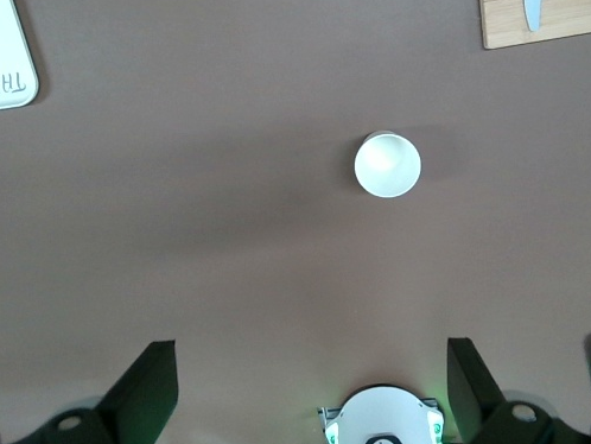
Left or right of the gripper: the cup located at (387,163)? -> right
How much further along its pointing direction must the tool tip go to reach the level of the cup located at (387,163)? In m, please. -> 0.402 m
